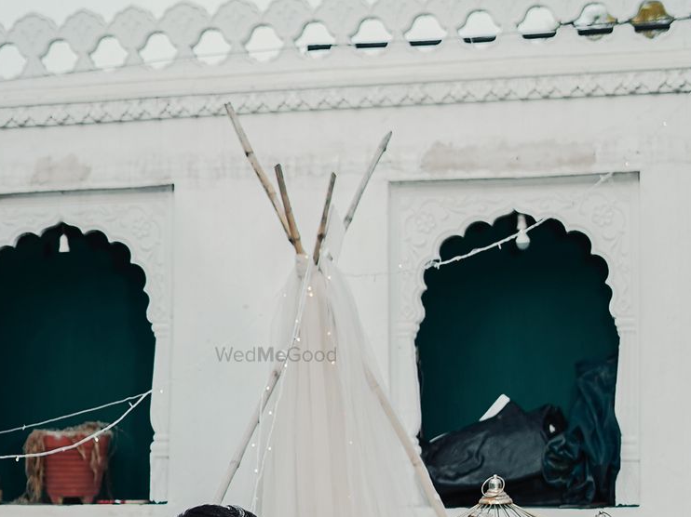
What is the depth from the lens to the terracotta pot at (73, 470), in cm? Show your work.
Edge pixels: (81, 427), (81, 503)
True span parallel to the image plane ≈ 36.0 cm
Apparent span = 503 − 427 = 76 px
Focal length ≈ 1360 px
Distance from the camera = focal length × true span / apparent span = 1360 × 36.0 / 76 = 644.2 cm
